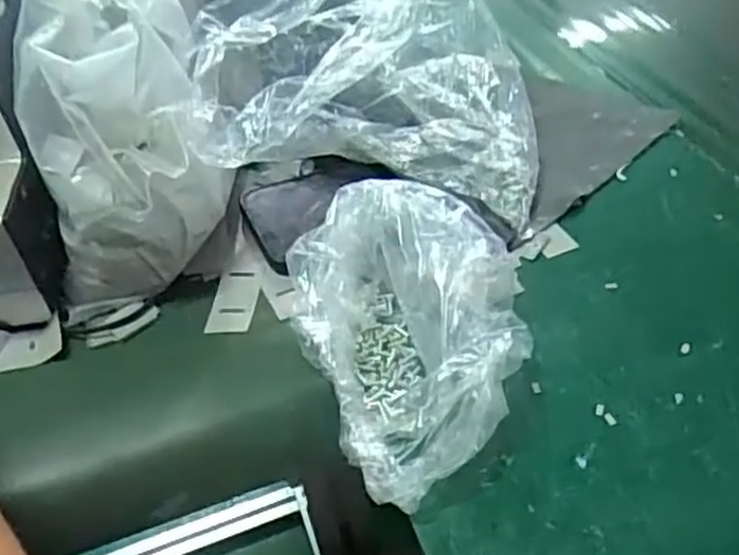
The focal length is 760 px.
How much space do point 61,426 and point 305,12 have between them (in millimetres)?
283

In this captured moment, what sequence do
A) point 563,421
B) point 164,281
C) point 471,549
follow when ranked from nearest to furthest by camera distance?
point 471,549
point 563,421
point 164,281

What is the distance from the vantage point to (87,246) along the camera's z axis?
0.413 metres

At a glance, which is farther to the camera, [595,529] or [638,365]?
[638,365]

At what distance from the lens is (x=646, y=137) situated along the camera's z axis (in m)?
0.527

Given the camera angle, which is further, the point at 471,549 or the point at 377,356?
the point at 377,356

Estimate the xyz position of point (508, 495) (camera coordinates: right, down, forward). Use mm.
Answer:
(63, 99, 344)

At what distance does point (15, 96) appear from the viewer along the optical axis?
0.404 metres

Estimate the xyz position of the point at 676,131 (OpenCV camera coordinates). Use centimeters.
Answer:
(21.5, -10.2, 53.0)

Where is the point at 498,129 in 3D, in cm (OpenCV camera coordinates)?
(8.9, -10.2, 52.2)

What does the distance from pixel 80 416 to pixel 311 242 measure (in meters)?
0.153

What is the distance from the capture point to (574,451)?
0.358 metres

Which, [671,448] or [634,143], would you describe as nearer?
[671,448]

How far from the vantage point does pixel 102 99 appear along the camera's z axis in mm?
413

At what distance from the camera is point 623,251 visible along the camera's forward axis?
44.9 cm

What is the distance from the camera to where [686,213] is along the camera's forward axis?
0.466 meters

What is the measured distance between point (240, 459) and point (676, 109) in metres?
0.401

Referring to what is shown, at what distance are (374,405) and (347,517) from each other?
0.192 m

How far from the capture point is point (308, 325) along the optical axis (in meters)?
0.385

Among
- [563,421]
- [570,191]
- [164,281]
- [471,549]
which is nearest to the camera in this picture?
[471,549]

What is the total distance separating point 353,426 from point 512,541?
0.090 meters

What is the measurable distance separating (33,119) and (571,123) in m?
0.353

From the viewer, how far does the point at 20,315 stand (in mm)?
428
